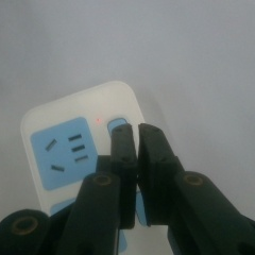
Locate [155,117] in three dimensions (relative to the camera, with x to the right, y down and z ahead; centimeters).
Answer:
(1.9, -0.7, 16.1)

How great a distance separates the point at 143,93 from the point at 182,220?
0.364ft

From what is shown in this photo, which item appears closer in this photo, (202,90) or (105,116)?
(105,116)

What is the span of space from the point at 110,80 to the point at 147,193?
0.104 meters

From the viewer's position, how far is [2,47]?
0.169 m

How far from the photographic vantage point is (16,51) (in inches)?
6.64

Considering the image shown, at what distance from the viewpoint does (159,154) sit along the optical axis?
3.14 inches

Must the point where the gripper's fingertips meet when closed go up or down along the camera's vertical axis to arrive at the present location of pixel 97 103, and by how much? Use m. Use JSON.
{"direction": "up", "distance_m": 0.022}

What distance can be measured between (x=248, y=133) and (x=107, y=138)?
0.321ft

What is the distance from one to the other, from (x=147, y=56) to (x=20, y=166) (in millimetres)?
119

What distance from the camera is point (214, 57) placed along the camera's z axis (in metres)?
0.168

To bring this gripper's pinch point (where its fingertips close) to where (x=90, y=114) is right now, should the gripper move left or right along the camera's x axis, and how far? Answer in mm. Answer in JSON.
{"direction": "left", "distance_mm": 23}

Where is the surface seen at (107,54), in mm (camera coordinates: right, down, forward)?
(-14, -53, 167)

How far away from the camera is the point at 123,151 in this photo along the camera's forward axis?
82 millimetres

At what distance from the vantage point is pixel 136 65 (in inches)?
6.54

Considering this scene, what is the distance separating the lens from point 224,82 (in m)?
0.165

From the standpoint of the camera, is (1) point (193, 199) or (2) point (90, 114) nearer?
(1) point (193, 199)

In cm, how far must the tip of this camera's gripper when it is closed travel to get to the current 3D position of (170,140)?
5.4

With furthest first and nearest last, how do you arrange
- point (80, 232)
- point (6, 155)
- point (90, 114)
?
1. point (6, 155)
2. point (90, 114)
3. point (80, 232)

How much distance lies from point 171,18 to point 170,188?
0.140 meters

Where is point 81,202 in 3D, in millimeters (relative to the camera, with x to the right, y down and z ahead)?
(-12, 20, 60)

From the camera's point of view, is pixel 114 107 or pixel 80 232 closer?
pixel 80 232

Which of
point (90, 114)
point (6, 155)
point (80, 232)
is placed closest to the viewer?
point (80, 232)

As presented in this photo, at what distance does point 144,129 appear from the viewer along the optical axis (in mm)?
96

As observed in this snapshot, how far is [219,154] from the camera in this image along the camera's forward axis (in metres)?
0.158

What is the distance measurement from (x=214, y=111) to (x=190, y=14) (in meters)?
0.074

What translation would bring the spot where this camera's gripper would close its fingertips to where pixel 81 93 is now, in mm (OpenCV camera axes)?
(-29, -29, 21)
